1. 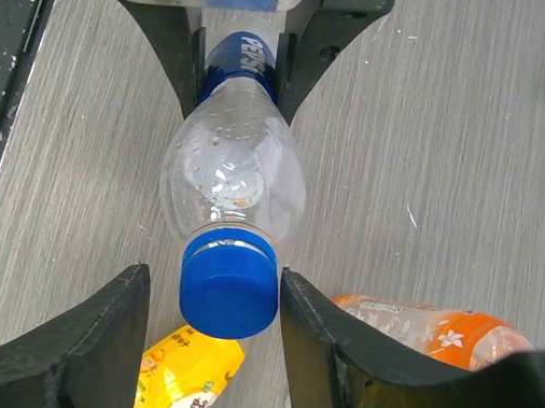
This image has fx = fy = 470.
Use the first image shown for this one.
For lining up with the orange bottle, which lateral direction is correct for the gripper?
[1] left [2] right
2
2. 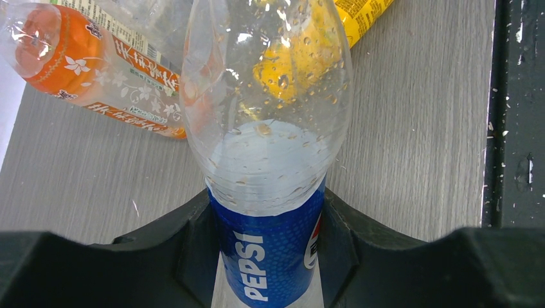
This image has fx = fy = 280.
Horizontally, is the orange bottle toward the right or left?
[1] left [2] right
1
